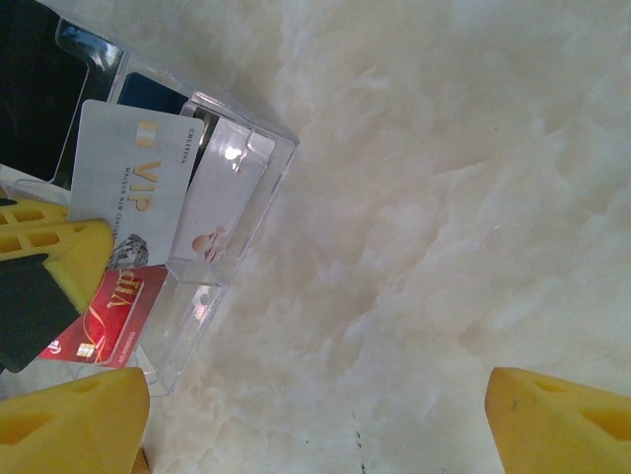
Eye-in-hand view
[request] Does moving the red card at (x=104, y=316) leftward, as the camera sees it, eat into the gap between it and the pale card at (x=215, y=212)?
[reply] no
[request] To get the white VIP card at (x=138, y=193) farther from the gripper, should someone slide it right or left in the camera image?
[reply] left
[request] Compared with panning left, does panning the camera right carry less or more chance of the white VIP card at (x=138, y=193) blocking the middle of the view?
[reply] less
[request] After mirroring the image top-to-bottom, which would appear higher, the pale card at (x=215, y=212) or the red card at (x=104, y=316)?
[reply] the red card
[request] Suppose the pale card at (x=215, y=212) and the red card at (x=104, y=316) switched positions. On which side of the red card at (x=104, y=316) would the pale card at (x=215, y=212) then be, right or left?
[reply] left
